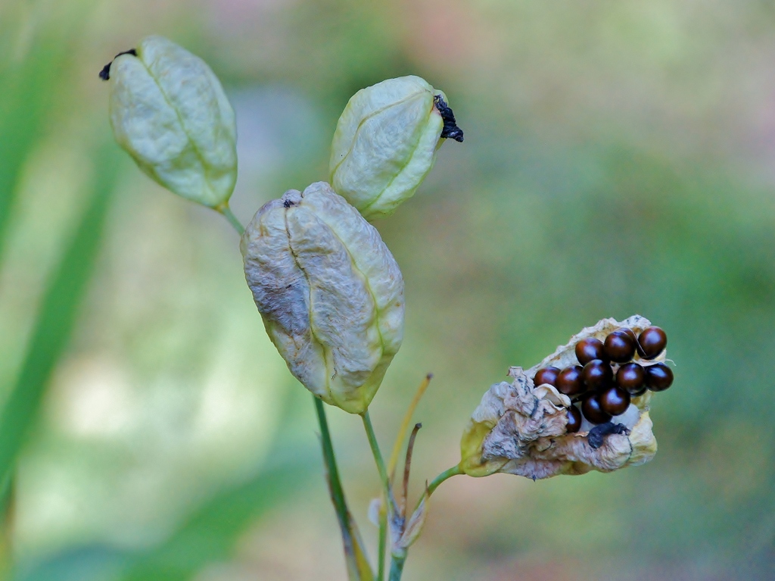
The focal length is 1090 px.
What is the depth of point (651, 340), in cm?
15.0
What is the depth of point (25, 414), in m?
0.173
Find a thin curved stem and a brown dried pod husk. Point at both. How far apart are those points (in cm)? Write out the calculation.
Thin curved stem: pixel (406, 424), depth: about 15.6 cm
Brown dried pod husk: pixel (543, 422), depth: about 14.4 cm
Gap across the image: about 1.8 cm
Depth gap = 15.6 - 14.4 = 1.2 cm
Total distance = sqrt(gap across the image^2 + depth gap^2) = sqrt(1.8^2 + 1.2^2) = 2.2 cm
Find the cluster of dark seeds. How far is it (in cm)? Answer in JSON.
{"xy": [609, 375], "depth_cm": 15.1}
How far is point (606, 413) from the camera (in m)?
0.148
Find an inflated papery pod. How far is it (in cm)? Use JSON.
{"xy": [325, 293], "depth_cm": 14.1}
